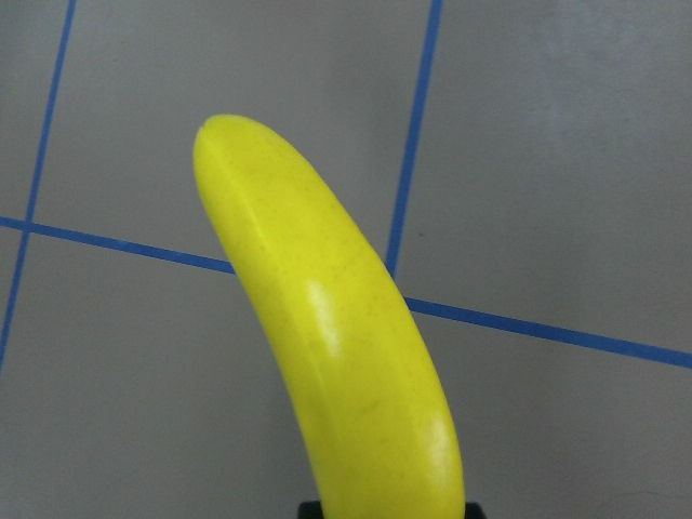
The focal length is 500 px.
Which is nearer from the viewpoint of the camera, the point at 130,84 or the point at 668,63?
the point at 668,63

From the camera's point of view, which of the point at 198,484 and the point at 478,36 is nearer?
the point at 478,36

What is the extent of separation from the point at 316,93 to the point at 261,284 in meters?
0.332

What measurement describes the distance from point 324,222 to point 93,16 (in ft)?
1.708

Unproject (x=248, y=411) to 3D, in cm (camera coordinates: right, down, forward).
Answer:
(-8.6, 13.4, 43.5)

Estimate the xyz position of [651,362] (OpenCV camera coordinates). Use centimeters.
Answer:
(21.4, 7.4, 34.9)

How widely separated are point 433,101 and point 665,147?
17.5 cm

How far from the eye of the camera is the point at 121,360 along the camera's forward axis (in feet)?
1.571

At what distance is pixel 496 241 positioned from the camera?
0.387 meters

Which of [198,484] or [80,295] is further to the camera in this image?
[80,295]

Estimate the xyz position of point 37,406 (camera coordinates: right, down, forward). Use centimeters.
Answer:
(-31.3, 15.0, 50.4)

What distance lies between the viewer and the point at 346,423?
5.13 inches

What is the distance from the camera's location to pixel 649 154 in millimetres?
361

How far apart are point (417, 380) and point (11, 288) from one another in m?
0.545

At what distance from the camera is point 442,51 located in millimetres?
414

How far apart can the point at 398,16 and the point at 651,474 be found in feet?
1.321

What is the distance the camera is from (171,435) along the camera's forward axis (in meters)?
0.455

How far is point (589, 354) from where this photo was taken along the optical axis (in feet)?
1.183

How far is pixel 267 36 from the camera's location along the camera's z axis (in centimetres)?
46.5

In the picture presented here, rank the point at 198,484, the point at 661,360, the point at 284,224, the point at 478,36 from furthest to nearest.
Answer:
the point at 198,484
the point at 478,36
the point at 661,360
the point at 284,224

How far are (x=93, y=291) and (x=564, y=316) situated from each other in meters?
0.433

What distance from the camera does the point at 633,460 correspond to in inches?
13.63

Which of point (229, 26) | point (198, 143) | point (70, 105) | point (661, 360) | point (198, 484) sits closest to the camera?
point (198, 143)
